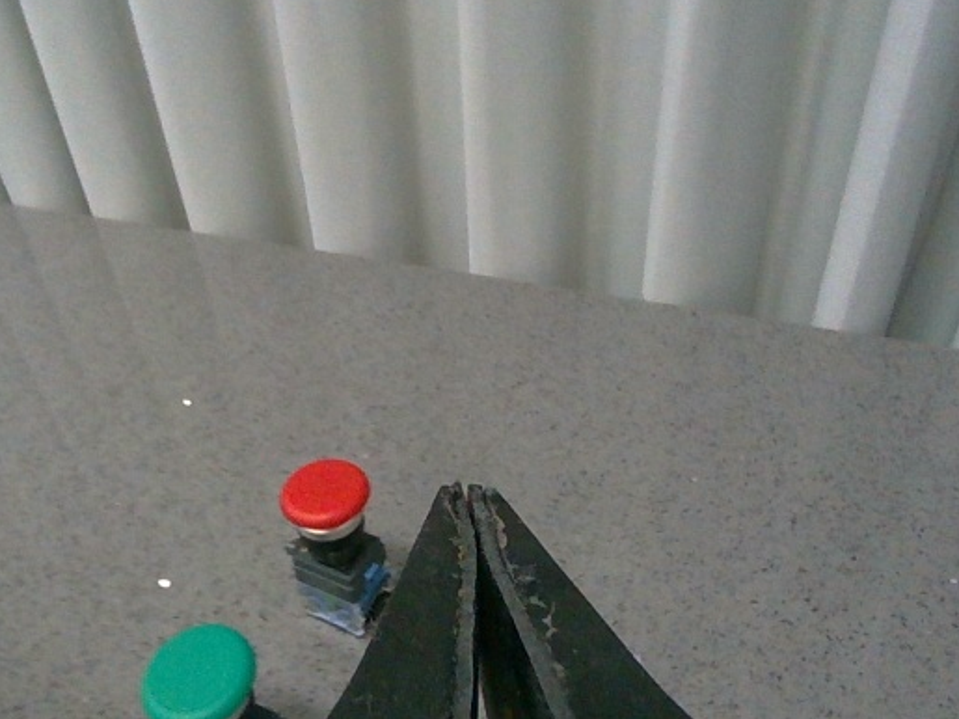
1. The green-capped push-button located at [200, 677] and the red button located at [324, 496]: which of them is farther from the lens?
Probably the red button.
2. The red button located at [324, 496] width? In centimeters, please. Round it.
About 4 centimeters.
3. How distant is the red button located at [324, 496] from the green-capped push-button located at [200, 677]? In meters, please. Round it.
Best guess: 0.09 meters.
